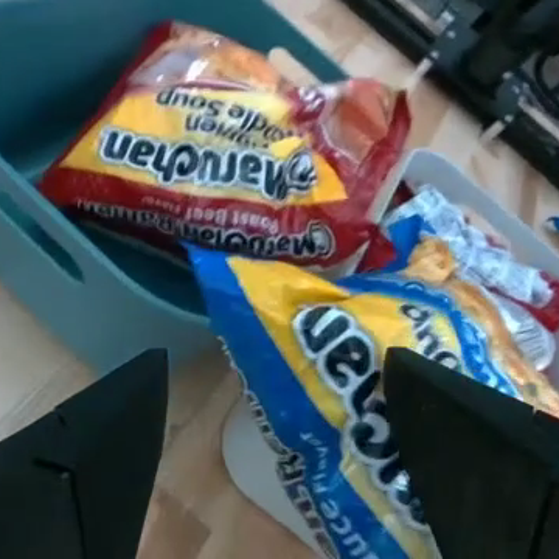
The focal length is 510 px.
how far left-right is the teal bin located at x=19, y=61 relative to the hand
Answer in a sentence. The off-center distance of the teal bin located at x=19, y=61 from the gripper centerline is 9.9 centimetres to the left.
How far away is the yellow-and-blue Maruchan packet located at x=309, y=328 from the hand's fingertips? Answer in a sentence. Measured at the fingertips, my distance to the yellow-and-blue Maruchan packet located at x=309, y=328 is 1.2 centimetres.
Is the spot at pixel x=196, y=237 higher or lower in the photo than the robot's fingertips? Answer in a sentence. The spot at pixel x=196, y=237 is higher in the photo.
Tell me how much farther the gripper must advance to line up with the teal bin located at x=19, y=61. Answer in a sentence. Looking down the gripper's axis, the fingertips are behind the teal bin located at x=19, y=61 by 13.1 centimetres.
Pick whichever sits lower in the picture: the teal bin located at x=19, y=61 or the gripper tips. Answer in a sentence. In the picture, the gripper tips appear lower than the teal bin located at x=19, y=61.
